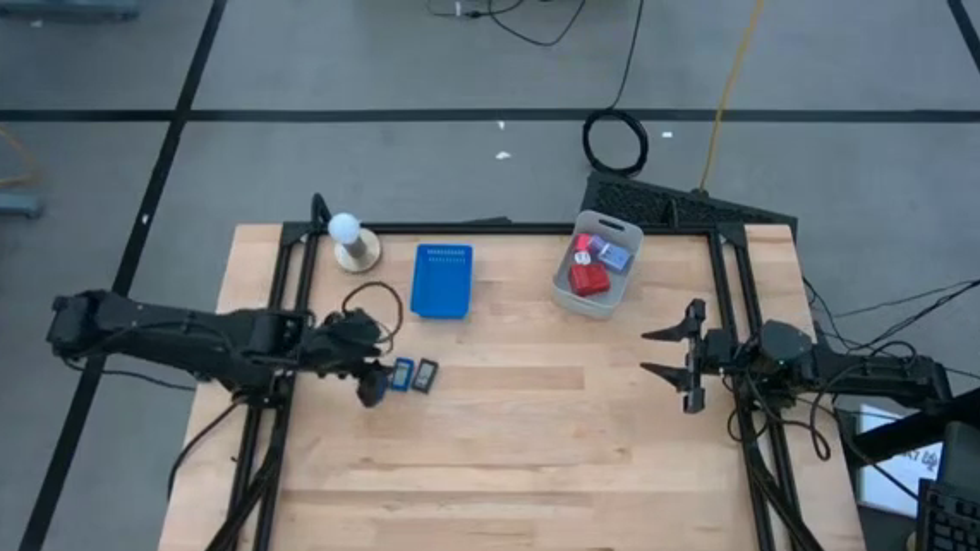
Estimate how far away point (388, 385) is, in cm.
85.4
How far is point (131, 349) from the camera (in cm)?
79.0
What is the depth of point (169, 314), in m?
0.730
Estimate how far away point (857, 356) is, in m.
0.864
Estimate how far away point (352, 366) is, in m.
0.872
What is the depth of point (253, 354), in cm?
74.2
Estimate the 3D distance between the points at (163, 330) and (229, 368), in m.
0.183
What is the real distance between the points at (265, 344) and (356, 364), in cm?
16.4
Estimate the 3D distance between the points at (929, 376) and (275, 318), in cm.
98.8
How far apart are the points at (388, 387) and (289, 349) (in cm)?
16.6
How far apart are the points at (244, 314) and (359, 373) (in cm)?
20.0
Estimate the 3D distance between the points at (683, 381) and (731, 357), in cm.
8.6
